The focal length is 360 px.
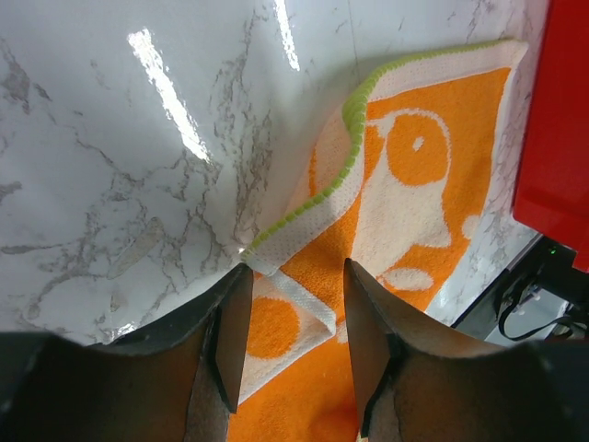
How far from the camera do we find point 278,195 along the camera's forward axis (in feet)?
0.512

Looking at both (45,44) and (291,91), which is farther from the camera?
(291,91)

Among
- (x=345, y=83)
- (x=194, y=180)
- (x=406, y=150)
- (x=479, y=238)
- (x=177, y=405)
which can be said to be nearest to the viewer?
(x=177, y=405)

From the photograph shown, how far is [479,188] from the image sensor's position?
257 mm

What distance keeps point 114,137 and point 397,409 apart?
10.3 cm

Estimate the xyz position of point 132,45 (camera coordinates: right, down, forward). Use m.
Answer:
(-0.046, -0.049, 0.099)

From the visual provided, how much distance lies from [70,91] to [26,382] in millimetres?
87

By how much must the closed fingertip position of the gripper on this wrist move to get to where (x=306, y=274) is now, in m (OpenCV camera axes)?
(0.005, 0.003, 0.001)

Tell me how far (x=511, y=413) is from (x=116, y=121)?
0.370 ft

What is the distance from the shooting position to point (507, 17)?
0.205 meters

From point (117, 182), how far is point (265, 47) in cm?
6.7

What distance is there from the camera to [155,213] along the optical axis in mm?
125

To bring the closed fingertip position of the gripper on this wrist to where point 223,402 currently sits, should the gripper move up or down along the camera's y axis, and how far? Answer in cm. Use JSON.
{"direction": "down", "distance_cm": 2.9}

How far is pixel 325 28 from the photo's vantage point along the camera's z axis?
13.5 centimetres

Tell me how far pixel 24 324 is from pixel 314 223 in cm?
10.2

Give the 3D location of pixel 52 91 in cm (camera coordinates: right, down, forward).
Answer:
(-6.4, -3.4, 9.2)

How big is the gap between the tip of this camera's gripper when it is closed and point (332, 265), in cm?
1.7

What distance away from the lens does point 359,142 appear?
0.453 feet

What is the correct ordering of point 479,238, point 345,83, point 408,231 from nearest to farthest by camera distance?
1. point 345,83
2. point 408,231
3. point 479,238

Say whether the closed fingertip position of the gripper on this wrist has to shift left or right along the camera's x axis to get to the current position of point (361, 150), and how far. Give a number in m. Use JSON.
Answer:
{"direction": "right", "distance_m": 0.025}

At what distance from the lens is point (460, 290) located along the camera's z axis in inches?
14.24

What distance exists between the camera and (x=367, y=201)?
18.9cm

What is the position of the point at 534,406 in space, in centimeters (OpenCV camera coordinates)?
(2.2, 1.7, 3.3)

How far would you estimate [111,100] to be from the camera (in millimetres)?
102

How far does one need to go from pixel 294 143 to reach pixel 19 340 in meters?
0.126

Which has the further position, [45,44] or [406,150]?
[406,150]
